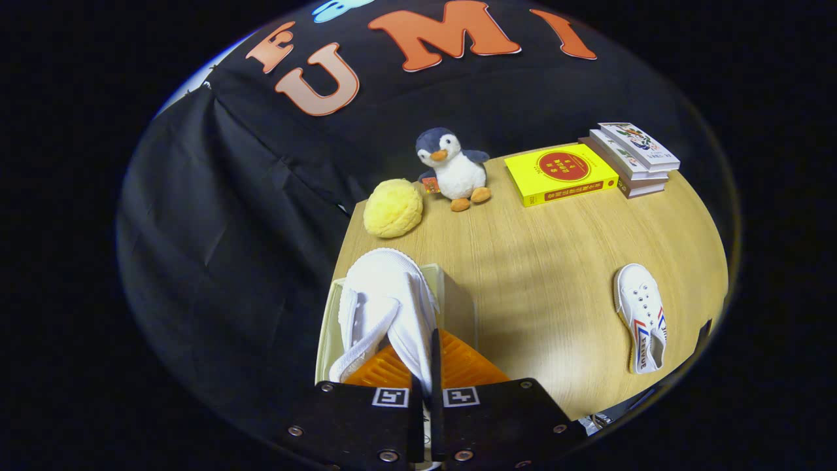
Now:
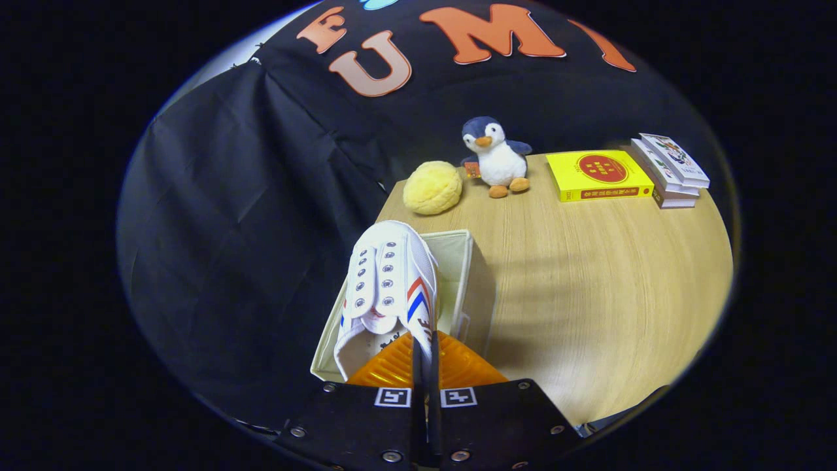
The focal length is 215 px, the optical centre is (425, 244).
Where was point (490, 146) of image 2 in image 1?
[446, 159]
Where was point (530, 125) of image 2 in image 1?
[489, 126]
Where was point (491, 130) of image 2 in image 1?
[446, 142]
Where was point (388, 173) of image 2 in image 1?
[346, 193]
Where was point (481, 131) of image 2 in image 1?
[435, 145]
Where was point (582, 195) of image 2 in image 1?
[545, 197]
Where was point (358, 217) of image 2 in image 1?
[321, 242]
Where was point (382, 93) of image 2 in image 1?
[331, 111]
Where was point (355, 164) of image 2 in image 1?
[311, 188]
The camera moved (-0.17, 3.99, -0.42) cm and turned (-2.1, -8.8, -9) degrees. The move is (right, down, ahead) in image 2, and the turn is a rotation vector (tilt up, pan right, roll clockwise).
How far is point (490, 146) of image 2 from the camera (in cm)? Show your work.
Match in image 1: (446, 159)
Lens distortion: too large to triangulate
Depth ≈ 42.5 cm
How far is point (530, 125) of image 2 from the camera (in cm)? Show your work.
Match in image 1: (489, 126)
Lens distortion: too large to triangulate
Depth ≈ 53.6 cm
